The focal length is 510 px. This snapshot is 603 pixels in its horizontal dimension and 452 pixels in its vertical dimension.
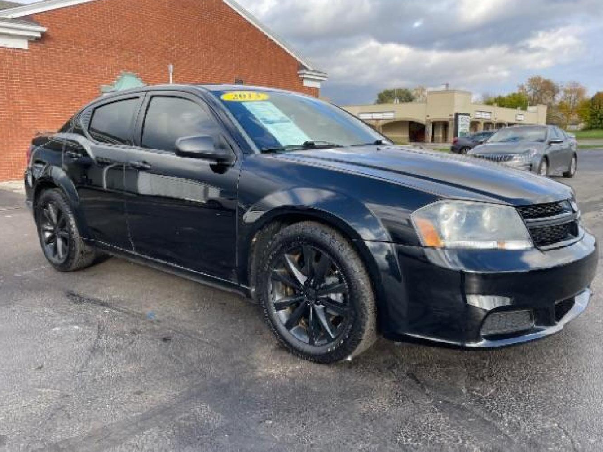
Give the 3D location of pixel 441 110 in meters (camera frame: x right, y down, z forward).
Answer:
(14.40, -11.90, 52.78)

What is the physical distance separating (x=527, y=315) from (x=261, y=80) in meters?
17.2

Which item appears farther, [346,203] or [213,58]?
[213,58]

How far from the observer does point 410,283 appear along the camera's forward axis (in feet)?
8.48

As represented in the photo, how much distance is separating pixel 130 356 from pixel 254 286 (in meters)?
0.87

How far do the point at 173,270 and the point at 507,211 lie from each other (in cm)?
233

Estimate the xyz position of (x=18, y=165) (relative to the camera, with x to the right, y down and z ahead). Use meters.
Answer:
(-7.00, -1.50, 12.69)

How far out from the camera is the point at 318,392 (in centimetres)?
271

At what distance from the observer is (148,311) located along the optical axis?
3.94 m

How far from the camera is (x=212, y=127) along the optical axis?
3492mm

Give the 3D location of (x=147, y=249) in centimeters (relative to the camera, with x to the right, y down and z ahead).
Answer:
(-117, 18, 390)

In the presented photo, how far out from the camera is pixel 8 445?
7.43 ft

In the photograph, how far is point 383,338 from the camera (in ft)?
9.81

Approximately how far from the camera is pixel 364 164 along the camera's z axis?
2.99 metres

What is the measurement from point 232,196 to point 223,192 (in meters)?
0.08

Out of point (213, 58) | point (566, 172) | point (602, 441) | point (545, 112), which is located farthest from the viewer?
point (545, 112)

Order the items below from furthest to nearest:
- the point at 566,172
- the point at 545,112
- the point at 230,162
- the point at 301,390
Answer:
the point at 545,112 > the point at 566,172 > the point at 230,162 > the point at 301,390

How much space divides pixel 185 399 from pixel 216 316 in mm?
1185

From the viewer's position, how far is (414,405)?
259 centimetres

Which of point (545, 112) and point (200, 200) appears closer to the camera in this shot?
point (200, 200)

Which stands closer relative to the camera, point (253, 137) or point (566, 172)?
point (253, 137)

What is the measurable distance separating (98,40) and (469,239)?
547 inches

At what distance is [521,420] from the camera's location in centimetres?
244
